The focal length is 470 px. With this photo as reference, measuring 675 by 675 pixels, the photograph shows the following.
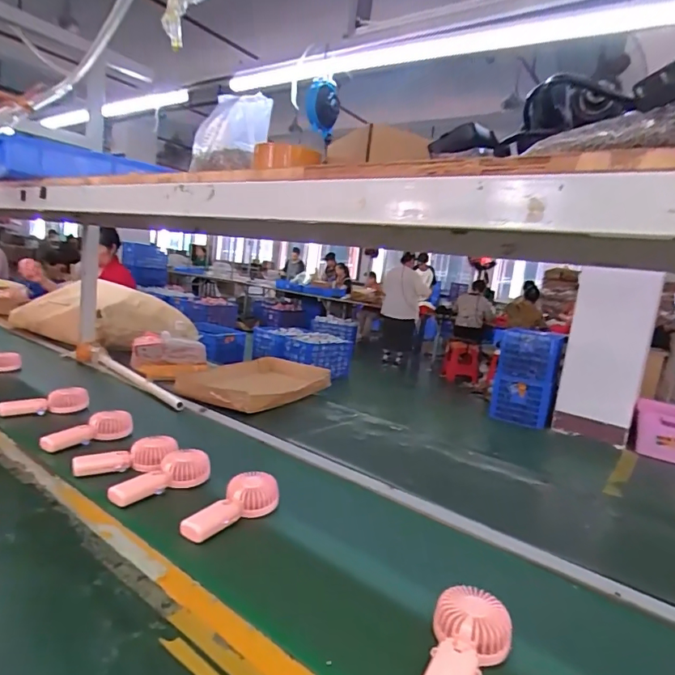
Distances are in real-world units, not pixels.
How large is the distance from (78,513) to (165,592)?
233mm

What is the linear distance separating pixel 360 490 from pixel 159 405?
0.654 meters

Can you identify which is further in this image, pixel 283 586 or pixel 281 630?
pixel 283 586

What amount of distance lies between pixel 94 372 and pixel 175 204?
43.87 inches

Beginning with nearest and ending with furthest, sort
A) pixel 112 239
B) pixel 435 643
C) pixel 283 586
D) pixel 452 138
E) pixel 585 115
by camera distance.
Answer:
pixel 585 115
pixel 452 138
pixel 435 643
pixel 283 586
pixel 112 239

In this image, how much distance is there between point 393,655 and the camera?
531 millimetres

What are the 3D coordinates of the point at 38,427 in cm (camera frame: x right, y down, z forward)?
(-70.1, 21.2, 109.2)

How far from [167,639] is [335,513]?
0.375m

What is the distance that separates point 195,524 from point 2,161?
0.705m

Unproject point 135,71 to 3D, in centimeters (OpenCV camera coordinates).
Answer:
(-53.8, -70.9, 124.1)

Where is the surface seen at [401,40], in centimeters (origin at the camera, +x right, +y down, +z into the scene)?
(12.2, -57.1, 89.3)

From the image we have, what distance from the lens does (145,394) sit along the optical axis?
1.350 metres

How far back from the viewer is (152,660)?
48.1 centimetres

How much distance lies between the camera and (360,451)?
3.799ft

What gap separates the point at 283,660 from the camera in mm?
504

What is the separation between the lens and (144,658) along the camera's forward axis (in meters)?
0.483

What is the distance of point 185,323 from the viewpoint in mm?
1892

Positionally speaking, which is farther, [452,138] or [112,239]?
[112,239]

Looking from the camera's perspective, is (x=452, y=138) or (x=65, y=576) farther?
(x=65, y=576)

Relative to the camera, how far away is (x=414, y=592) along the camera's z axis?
2.091 feet

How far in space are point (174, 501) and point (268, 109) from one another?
0.680 meters

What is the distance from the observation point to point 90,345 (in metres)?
1.527

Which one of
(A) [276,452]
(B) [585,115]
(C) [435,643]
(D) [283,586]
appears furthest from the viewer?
(A) [276,452]
